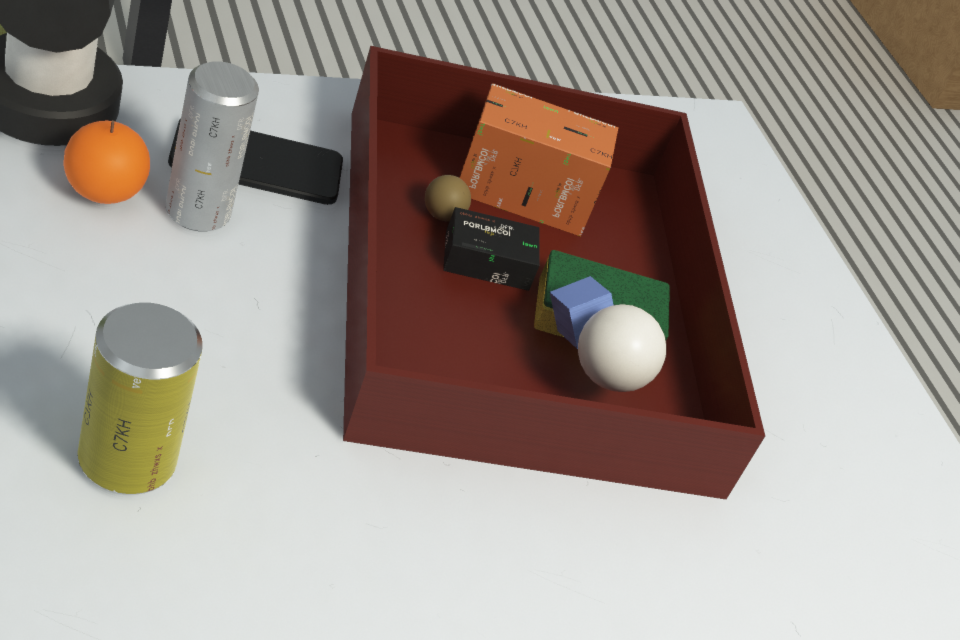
**Question:** I'd like the distance from the camera to the box @ (538, 160). I need it in cm. Don't use digits.
**Answer:** one hundred twenty-eight centimetres

**Question:** depth of the ball @ (622, 348)
I need it in cm. Don't use digits.
**Answer:** one hundred eleven centimetres

**Question:** Judging from the image, how far is the can @ (211, 145) from the ball @ (622, 348) (cm)? Don't use digits.
**Answer:** thirty-five centimetres

**Question:** Camera-to-can @ (211, 145) range (cm)? Don't use digits.
**Answer:** one hundred fourteen centimetres

**Question:** Let me know the depth of the cube @ (578, 306). I need it in cm. Don't use digits.
**Answer:** one hundred fifteen centimetres

**Question:** Of point (408, 243) and point (441, 56), which has the smaller depth?
**Answer:** point (408, 243)

